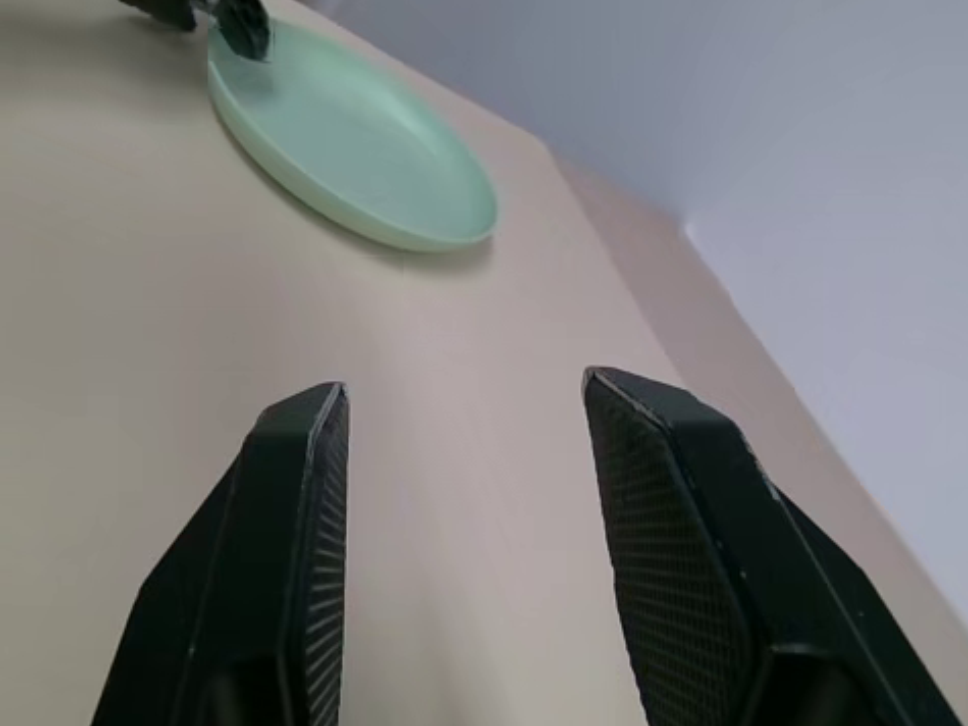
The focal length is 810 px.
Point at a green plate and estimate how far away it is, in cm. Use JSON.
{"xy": [353, 121], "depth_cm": 52.2}
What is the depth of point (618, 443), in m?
0.086
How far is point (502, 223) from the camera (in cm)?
56.8
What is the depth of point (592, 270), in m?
0.604
